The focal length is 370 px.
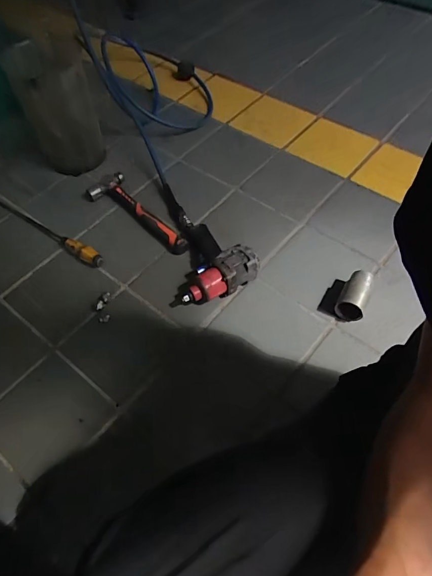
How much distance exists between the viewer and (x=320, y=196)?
1.016 metres

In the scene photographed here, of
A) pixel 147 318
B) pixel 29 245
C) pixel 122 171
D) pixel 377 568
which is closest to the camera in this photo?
pixel 377 568

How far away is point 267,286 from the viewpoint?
83.5 cm

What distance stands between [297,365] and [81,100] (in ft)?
2.834

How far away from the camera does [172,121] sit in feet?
3.801

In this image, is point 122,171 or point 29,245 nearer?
point 29,245

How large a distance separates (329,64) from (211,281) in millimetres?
1019

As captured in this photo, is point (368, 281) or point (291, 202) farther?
point (291, 202)

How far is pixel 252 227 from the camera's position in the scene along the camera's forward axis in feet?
3.206

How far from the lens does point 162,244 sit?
0.904 m

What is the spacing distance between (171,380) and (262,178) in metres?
0.615

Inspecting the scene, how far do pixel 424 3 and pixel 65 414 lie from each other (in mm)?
1822

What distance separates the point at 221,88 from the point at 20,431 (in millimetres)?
1146

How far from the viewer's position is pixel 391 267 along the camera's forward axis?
84.7cm

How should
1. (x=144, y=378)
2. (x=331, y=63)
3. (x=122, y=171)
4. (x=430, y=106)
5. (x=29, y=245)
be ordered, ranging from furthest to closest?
(x=331, y=63) > (x=430, y=106) > (x=122, y=171) > (x=29, y=245) > (x=144, y=378)

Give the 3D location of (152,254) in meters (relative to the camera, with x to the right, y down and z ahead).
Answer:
(-0.154, -0.075, 0.896)

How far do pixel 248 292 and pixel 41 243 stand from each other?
21.31 inches

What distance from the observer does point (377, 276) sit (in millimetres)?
847

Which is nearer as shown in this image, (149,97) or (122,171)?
(122,171)

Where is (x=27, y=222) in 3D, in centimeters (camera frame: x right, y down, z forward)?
(-49.6, -16.7, 97.5)

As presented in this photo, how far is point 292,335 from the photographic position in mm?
770

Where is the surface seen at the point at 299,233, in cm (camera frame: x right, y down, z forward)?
(20.2, -12.6, 93.3)

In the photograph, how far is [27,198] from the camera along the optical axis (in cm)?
103.2
